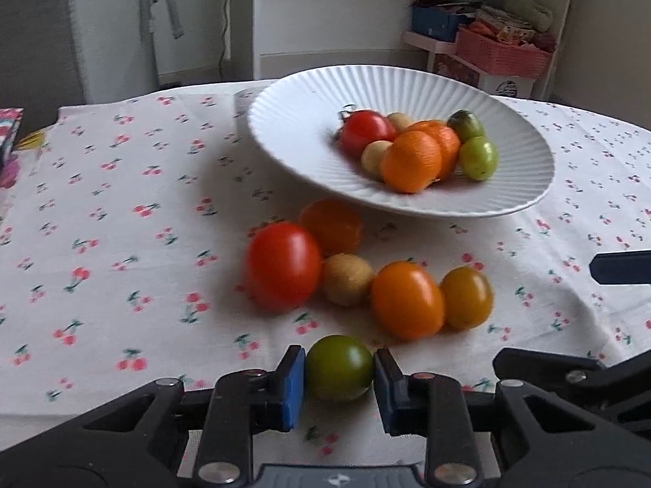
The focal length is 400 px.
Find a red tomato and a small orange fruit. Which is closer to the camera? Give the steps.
Red tomato: pixel (283, 257), depth ≈ 17.7 cm
Small orange fruit: pixel (411, 165), depth ≈ 21.7 cm
Comparison: 17.7 < 21.7
Answer: red tomato
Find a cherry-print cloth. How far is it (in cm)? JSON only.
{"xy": [103, 283], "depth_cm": 19.4}
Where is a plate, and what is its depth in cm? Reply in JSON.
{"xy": [295, 121], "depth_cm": 26.9}
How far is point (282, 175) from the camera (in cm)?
27.3
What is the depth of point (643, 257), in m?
0.170
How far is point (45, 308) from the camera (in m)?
0.178
